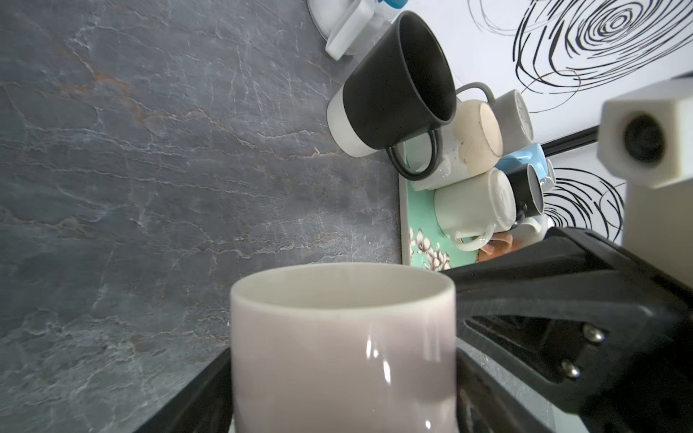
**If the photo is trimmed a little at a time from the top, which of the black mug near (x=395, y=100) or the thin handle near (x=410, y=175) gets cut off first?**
The black mug

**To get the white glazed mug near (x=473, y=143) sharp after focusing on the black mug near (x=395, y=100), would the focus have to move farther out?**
Yes

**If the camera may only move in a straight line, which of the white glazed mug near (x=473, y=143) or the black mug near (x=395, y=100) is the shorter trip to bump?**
The black mug

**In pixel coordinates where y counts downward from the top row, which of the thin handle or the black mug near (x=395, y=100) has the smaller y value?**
The black mug

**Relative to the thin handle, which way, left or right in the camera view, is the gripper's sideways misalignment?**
Left

